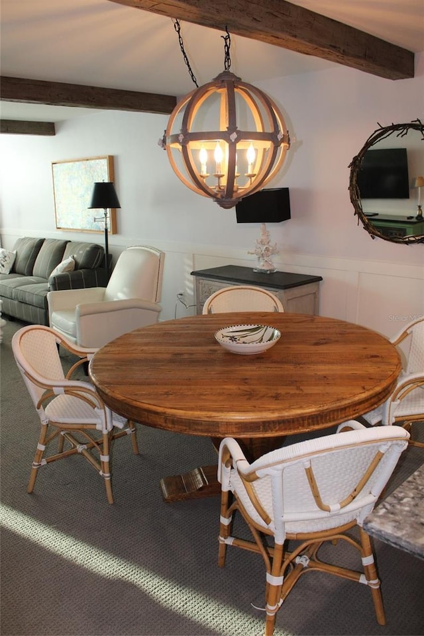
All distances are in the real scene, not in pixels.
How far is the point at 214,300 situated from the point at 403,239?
1.33 metres

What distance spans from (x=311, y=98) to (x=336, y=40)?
3.94 ft

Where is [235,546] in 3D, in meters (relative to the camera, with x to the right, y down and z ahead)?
(0.09, 0.92, 2.10)

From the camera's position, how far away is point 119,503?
2.46 metres

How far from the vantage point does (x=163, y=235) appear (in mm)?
5273

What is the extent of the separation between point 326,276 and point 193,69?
1764mm

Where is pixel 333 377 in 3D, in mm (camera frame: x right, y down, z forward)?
(446, 219, 1913)

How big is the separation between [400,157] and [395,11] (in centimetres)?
107

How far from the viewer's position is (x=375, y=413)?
2393mm

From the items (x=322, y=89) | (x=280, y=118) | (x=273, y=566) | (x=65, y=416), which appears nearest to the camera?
(x=273, y=566)

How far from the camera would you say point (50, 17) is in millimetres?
2498

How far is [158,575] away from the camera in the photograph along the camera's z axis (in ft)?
6.56

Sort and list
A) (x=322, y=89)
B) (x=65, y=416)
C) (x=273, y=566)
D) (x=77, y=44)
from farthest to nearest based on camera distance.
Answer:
(x=322, y=89), (x=77, y=44), (x=65, y=416), (x=273, y=566)

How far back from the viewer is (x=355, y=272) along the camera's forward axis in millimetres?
3770

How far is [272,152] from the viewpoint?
6.62 ft

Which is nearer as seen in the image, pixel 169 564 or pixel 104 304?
pixel 169 564

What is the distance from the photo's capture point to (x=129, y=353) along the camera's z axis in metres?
2.28

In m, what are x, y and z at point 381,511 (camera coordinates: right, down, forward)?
(0.32, 0.36, 0.98)

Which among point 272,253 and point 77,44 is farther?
point 272,253

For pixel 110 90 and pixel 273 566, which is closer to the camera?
pixel 273 566

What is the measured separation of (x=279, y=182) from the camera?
4.16 m

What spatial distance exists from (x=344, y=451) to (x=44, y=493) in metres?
1.72

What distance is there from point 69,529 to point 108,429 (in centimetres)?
45
